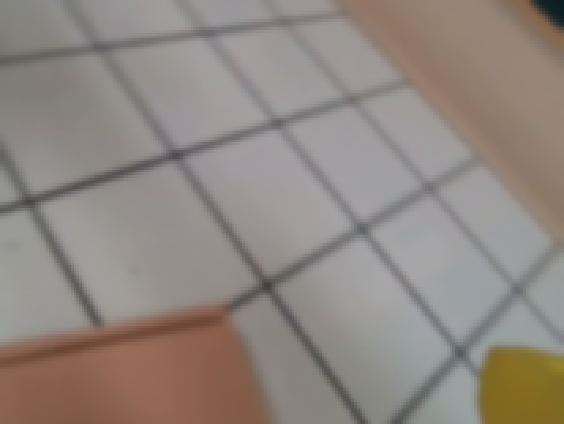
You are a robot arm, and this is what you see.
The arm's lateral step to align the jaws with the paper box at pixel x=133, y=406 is 1.4 inches to the left.
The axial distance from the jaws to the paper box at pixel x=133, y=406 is 3.9 inches.
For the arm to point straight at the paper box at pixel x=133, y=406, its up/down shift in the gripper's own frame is 4.8 inches down.
